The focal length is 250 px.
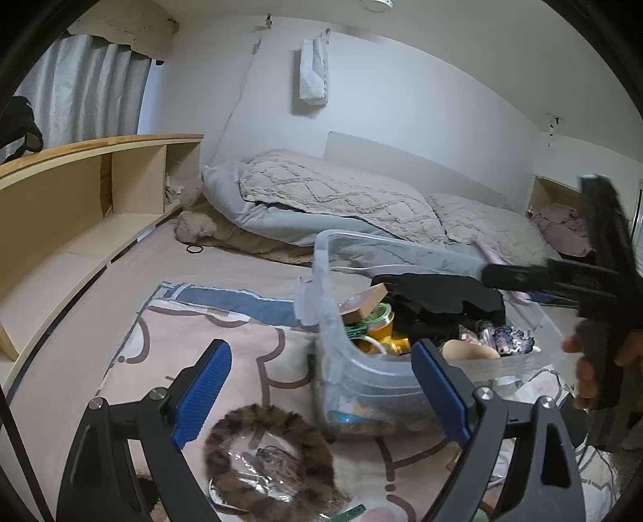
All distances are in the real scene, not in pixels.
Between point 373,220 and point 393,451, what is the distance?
603 mm

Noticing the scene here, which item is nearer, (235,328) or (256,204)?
(235,328)

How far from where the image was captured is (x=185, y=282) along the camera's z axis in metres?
0.49

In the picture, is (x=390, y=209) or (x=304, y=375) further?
(x=390, y=209)

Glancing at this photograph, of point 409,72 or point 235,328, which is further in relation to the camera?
point 409,72

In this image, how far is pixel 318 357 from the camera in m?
0.40

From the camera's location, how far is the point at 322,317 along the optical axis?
0.680 feet

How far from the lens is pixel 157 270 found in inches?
19.61

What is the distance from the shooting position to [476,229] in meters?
0.82

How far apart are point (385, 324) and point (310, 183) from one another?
0.54 metres

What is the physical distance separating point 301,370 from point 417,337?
18.7cm

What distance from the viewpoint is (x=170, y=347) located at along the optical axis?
0.33 metres

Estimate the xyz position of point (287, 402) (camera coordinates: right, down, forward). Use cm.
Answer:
(-4.5, 18.3, 31.9)

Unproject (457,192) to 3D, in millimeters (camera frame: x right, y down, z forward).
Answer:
(738, -442, 1120)

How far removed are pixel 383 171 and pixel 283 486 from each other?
3.827ft

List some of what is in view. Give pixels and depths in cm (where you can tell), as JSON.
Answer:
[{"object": "white wall", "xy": [402, 100], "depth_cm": 89.1}, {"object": "rumpled bed", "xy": [342, 209], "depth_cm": 70.1}, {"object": "patterned mat", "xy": [244, 365], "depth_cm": 35.5}, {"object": "curtained window", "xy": [93, 92]}, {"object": "furry brown ring", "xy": [269, 462]}, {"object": "clear bin", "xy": [402, 374]}]

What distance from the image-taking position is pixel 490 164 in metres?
1.06

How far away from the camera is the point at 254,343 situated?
387 millimetres
